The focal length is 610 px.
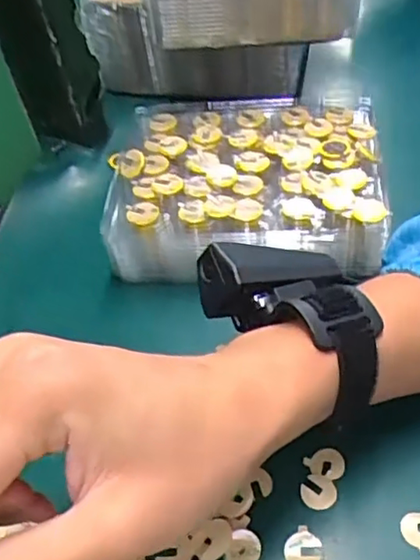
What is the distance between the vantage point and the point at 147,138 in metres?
0.448

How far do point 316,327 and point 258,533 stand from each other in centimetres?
10.4

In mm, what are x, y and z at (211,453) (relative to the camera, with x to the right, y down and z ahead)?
(1, 60, 206)

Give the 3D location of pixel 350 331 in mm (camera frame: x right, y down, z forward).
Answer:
(59, 21, 251)

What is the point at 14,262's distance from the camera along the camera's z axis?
0.444 metres

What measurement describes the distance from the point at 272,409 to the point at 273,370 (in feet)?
0.049

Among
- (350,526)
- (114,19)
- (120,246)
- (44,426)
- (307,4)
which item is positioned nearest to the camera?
(44,426)

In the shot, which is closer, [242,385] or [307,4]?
[242,385]

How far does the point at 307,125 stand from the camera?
428mm

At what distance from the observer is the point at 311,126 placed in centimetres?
42.6

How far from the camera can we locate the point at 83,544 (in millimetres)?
187

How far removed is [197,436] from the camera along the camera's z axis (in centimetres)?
20.4

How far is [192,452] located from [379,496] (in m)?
0.125

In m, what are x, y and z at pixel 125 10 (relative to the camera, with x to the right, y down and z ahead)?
(-0.063, -0.207, 0.516)

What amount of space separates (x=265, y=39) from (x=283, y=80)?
7.7 centimetres

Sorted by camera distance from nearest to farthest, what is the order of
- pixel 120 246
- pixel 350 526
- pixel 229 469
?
1. pixel 229 469
2. pixel 350 526
3. pixel 120 246

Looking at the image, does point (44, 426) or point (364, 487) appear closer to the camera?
point (44, 426)

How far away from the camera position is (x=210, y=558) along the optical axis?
10.48 inches

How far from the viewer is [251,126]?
1.436 feet

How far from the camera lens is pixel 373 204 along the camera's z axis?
1.182 feet

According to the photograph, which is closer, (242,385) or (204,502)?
(204,502)

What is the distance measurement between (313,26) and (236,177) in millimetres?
136

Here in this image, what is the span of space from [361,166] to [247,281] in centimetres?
15.8
